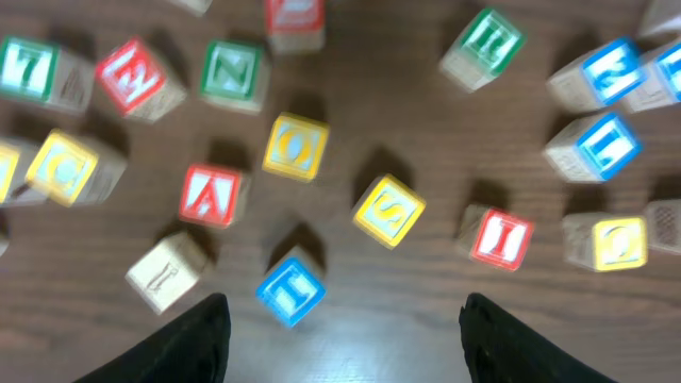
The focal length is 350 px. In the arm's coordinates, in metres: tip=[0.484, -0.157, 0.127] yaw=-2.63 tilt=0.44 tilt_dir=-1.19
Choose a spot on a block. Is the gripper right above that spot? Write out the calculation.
Block: at (391, 206)
Going straight down, the gripper lands at: (329, 239)
Offset right in the image: about 0.035 m
Offset up in the image: about 0.023 m
Image right, in the arm's axes = (cos(yaw), sin(yaw)) = (cos(-2.63), sin(-2.63)) = (-0.872, -0.490)
Image up, in the arm's axes = (-sin(yaw), cos(yaw)) = (0.490, -0.872)
Move = offset right * image right + offset up * image up = 0.035 * (-0.872, -0.490) + 0.023 * (0.490, -0.872) = (-0.019, -0.037) m
New position = tip + move = (0.484, -0.157) + (-0.019, -0.037) = (0.465, -0.194) m
Distance to move = sqrt((-0.019)^2 + (-0.037)^2) = 0.042 m
Lined up (within 0.02 m)? 0.042 >= 0.02, so no
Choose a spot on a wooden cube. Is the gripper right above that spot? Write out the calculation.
Wooden cube: at (77, 169)
Going straight down, the gripper lands at: (329, 239)
Offset right in the image: about -0.139 m
Offset up in the image: about 0.043 m
Image right, in the arm's axes = (cos(yaw), sin(yaw)) = (cos(-2.63), sin(-2.63)) = (-0.872, -0.490)
Image up, in the arm's axes = (-sin(yaw), cos(yaw)) = (0.490, -0.872)
Move = offset right * image right + offset up * image up = -0.139 * (-0.872, -0.490) + 0.043 * (0.490, -0.872) = (0.142, 0.031) m
New position = tip + move = (0.484, -0.157) + (0.142, 0.031) = (0.626, -0.126) m
Distance to move = sqrt(0.142^2 + 0.031^2) = 0.145 m
Lined up (within 0.02 m)? 0.145 >= 0.02, so no
